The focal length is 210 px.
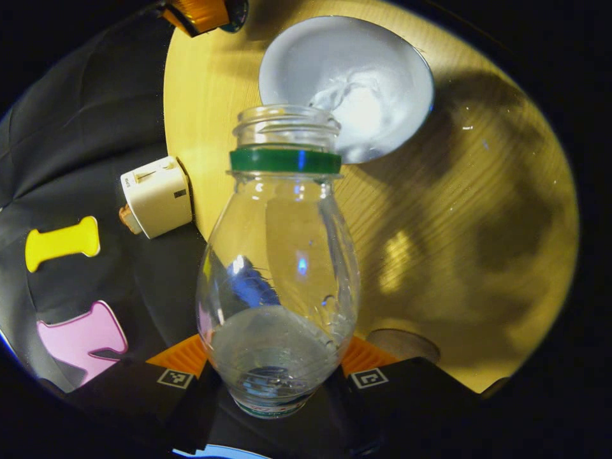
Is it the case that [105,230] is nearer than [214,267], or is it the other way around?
[214,267]

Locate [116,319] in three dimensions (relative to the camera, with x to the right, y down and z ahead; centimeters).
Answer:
(-38.4, 22.1, 24.4)

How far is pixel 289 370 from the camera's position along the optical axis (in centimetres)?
6.3

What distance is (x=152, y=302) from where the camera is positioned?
32.2 cm

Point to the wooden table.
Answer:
(465, 210)

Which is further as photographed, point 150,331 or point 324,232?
point 150,331

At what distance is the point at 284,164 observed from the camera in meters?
0.064

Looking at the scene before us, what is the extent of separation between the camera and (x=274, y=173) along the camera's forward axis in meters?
0.065

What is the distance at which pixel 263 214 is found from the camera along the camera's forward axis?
0.215 ft

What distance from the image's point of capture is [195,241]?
48.3 cm

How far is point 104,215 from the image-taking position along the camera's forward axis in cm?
32.8

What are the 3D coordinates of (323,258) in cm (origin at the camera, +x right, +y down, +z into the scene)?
(0.6, 1.1, 6.9)

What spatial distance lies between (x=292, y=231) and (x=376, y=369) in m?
0.080

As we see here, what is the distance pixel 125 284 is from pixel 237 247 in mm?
475

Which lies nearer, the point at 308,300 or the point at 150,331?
the point at 308,300

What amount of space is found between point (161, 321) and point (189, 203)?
1.119 feet

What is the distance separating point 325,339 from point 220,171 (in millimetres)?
300

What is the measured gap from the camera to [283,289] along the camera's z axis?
0.065 m
